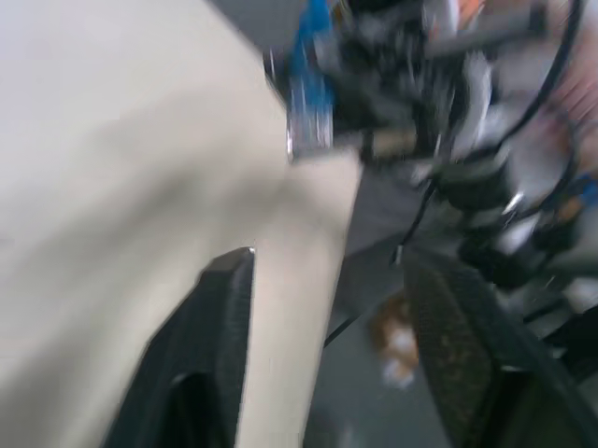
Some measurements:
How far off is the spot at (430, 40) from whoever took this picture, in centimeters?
14.5cm
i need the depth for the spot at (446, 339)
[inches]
2.8in
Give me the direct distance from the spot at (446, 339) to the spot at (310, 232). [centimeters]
25.8cm
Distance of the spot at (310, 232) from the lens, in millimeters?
328mm
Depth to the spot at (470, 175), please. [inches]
10.3in
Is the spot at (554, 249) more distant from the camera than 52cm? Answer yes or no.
no
